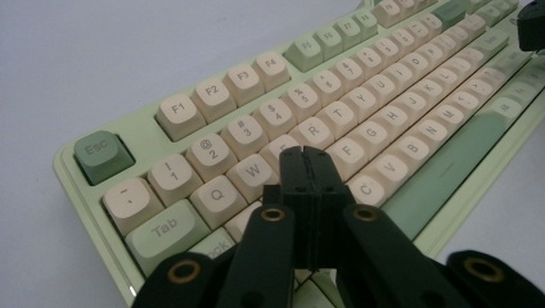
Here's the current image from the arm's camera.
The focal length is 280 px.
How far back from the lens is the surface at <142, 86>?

19.2 cm

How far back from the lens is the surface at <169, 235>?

10.4 cm

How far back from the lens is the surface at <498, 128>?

15.5 cm

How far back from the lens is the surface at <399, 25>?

20.7 cm

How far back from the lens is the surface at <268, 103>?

14.1 cm

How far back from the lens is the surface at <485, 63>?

19.5 cm

